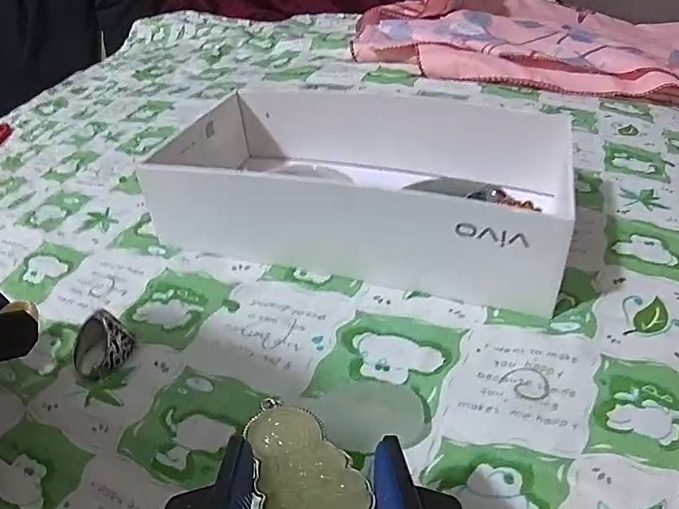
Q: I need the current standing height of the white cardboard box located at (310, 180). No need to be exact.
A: 4 centimetres.
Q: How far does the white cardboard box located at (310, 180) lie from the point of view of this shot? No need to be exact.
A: 18 centimetres.
